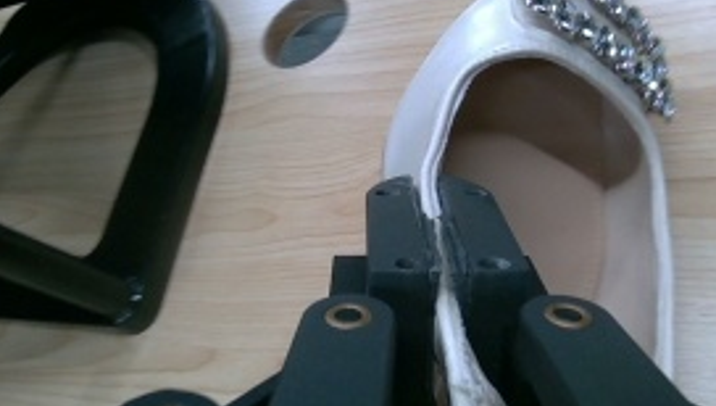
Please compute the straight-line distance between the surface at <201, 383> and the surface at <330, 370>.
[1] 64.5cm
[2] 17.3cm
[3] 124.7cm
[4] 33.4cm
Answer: 2
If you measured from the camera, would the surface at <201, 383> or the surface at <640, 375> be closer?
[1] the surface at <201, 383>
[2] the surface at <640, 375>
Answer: 2
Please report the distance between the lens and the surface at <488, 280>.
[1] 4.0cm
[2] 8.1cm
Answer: 2
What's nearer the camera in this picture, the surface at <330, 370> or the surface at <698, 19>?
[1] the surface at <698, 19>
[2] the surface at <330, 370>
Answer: 2
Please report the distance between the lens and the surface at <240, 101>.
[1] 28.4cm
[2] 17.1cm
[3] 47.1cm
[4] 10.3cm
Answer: 1
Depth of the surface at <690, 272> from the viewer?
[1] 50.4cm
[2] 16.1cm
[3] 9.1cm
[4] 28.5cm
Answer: 2
